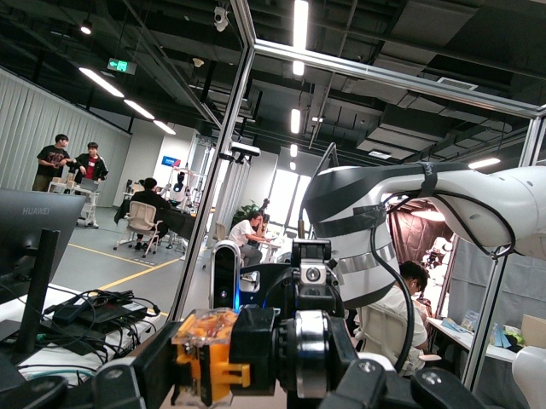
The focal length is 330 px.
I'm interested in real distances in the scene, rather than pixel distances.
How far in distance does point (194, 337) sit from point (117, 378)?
3.5cm

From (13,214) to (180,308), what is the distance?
2.182ft

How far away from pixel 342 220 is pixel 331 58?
1.05m

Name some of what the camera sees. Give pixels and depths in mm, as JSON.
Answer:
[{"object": "switch", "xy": [209, 362], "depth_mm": 133}]

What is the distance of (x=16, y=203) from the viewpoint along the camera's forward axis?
2.529 ft

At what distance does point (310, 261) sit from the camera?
26.4 cm

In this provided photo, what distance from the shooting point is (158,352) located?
0.13m

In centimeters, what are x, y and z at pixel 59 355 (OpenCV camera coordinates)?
(-56.0, 38.3, 84.9)

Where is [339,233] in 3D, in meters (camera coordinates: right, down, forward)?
(0.083, 0.034, 0.434)

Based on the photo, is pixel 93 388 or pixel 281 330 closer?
pixel 93 388

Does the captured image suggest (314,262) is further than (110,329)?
No

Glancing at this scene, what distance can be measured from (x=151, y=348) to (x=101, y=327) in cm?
105.3

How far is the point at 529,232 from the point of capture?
45.4 cm

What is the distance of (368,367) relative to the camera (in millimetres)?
109

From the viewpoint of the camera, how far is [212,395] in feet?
0.43

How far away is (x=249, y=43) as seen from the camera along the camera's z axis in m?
1.26

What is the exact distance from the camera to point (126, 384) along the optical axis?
0.339 feet

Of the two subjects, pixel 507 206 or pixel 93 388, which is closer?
pixel 93 388
